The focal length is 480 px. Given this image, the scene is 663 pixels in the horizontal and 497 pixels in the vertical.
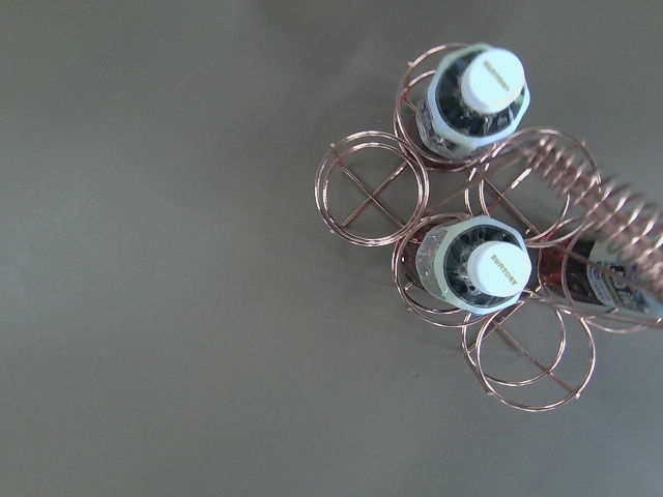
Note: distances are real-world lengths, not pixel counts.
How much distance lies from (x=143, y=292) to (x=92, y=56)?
0.727 ft

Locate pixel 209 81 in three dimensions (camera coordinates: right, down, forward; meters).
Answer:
(-0.111, -0.155, 0.438)

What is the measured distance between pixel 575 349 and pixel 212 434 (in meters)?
0.35

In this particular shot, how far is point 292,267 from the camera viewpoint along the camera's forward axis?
0.44m

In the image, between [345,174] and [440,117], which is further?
[345,174]

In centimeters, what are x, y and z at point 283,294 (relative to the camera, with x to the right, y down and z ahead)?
(-4.5, 4.0, 44.6)

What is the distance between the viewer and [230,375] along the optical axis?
0.45m

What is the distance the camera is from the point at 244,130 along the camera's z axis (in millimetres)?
439

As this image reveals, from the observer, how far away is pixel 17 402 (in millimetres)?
457

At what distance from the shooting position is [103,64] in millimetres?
440

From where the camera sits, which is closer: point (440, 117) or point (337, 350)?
point (440, 117)

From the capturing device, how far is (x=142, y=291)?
0.45 m

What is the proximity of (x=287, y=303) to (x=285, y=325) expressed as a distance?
0.067ft

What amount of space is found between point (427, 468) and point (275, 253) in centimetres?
24.7

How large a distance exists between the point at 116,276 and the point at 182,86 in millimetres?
186

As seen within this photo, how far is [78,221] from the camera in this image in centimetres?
44.7

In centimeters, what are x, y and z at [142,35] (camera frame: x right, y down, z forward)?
(-17.2, -19.6, 43.7)

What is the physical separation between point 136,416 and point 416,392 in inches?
10.44

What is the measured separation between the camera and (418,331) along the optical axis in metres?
0.44

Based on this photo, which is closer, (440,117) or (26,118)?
(440,117)

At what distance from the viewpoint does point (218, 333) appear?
449 millimetres
